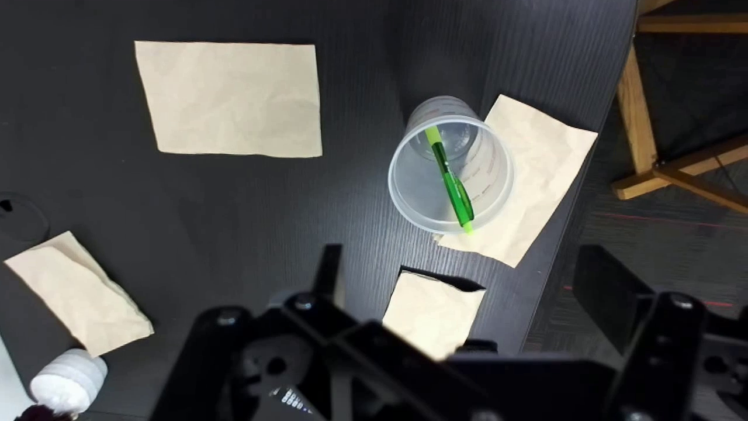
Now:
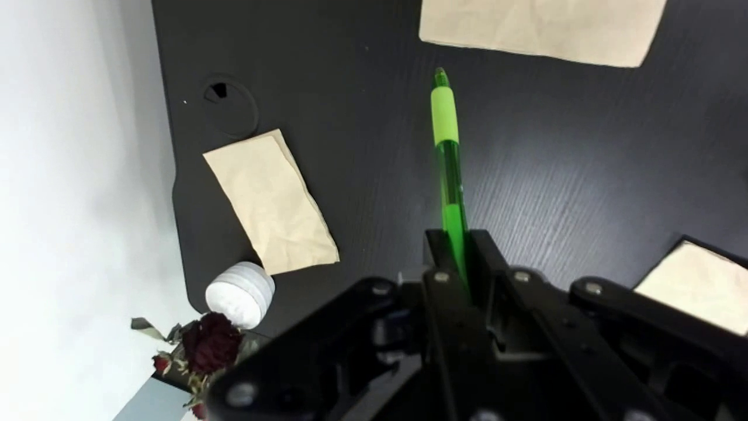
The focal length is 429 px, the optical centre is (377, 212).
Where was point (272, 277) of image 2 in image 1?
[101, 357]
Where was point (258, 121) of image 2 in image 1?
[48, 227]
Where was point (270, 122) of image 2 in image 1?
[62, 225]
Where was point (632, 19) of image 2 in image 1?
[302, 125]
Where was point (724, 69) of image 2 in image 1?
[373, 152]
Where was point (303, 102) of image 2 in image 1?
[83, 206]
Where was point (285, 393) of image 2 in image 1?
on the gripper
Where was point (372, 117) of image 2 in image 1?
[144, 212]
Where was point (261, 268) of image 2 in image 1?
[86, 352]
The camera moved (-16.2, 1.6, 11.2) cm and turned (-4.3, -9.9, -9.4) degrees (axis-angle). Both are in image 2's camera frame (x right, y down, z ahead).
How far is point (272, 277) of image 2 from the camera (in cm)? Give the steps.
Match in image 1: (101, 357)
Lens distortion: small
Corrected for the turn = (101, 357) rotated by (4.3, 9.9, 9.4) degrees = (185, 275)
Shift in x = 185 − 272 = -87 px
Pixels from centre = 185 − 377 = -192 px
Depth = (focal length × move right − pixels from centre × move ahead) ÷ shift = (429 × (-16.2) − (-192) × 11.2) ÷ (-87) = (-6949.8 − (-2150.4)) ÷ (-87) = -4799.4 ÷ (-87) = 55.2 cm
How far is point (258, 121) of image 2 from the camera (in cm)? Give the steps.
Match in image 1: (48, 227)
Lens distortion: small
Corrected for the turn = (48, 227) rotated by (4.3, 9.9, 9.4) degrees = (156, 152)
Shift in x = 156 − 258 = -102 px
Pixels from centre = 156 − 377 = -221 px
Depth = (focal length × move right − pixels from centre × move ahead) ÷ shift = (429 × (-16.2) − (-221) × 11.2) ÷ (-102) = (-6949.8 − (-2475.2)) ÷ (-102) = -4474.6 ÷ (-102) = 43.9 cm
